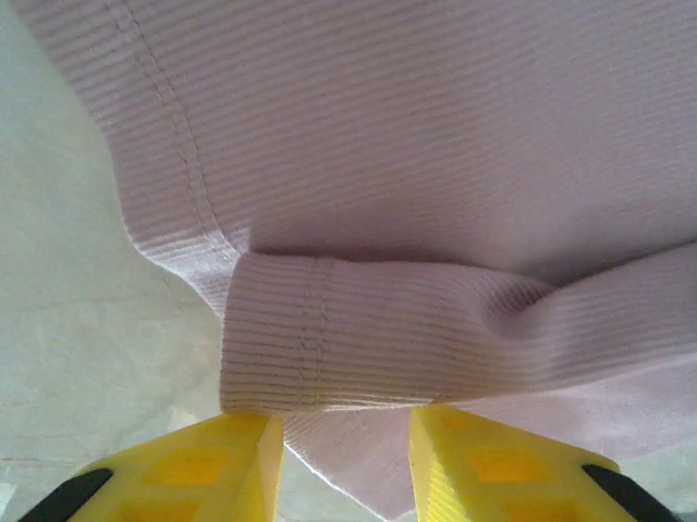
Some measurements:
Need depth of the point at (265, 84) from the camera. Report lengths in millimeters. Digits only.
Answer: 73
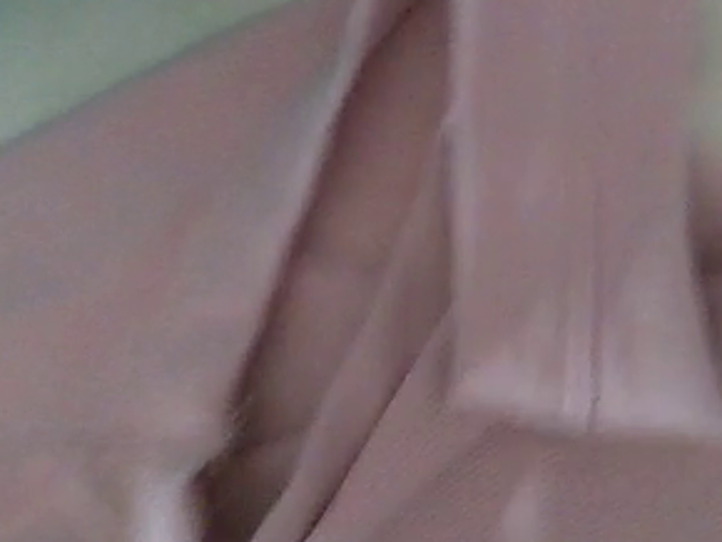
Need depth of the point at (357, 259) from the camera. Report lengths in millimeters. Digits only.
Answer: 204
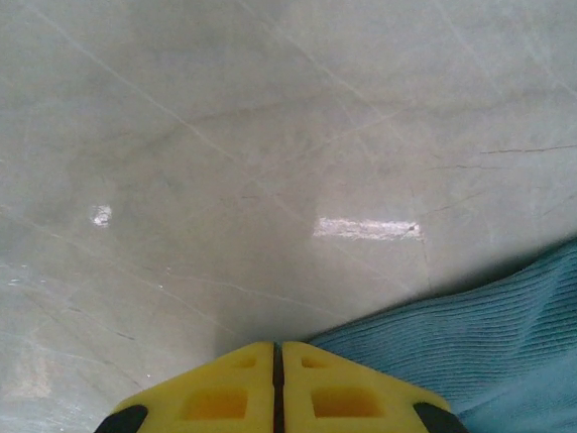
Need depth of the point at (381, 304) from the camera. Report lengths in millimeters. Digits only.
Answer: 114
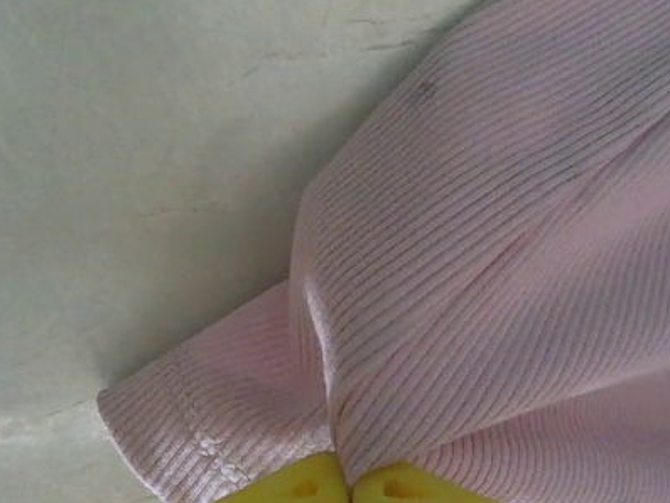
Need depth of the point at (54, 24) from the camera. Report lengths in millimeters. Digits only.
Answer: 103
